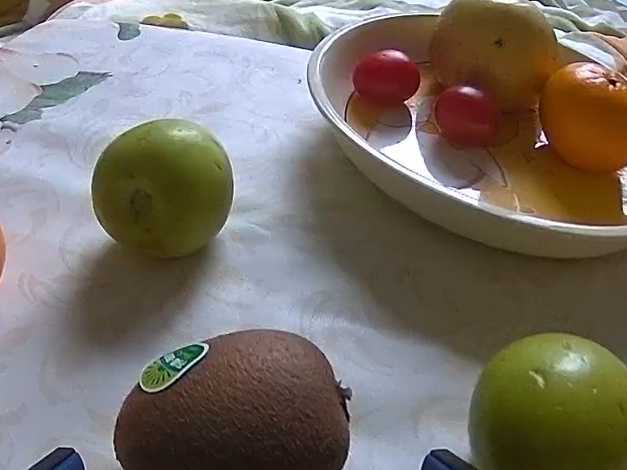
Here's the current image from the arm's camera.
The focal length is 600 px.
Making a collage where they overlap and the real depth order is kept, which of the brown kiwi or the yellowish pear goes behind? the yellowish pear
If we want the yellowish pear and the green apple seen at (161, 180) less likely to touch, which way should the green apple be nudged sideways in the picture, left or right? left
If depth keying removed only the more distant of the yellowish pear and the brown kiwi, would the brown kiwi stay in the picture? yes
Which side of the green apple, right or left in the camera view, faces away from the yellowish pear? left
